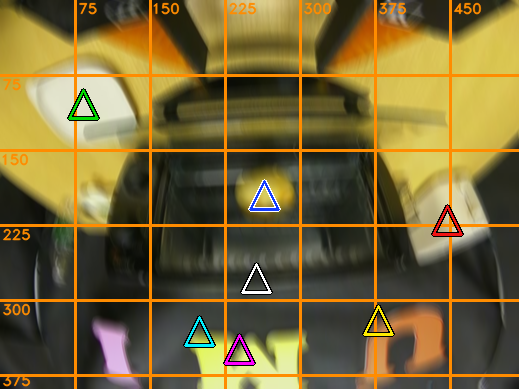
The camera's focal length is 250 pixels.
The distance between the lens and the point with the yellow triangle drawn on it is 499 mm.
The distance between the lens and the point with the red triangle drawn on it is 354 mm.
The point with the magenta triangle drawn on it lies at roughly 511 mm from the camera.
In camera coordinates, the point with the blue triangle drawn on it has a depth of 246 mm.
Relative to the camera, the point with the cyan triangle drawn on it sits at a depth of 536 mm.
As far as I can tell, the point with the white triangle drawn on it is 206 mm from the camera.
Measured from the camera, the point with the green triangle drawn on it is 207 mm away.
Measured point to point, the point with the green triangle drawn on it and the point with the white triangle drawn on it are 282 mm apart.
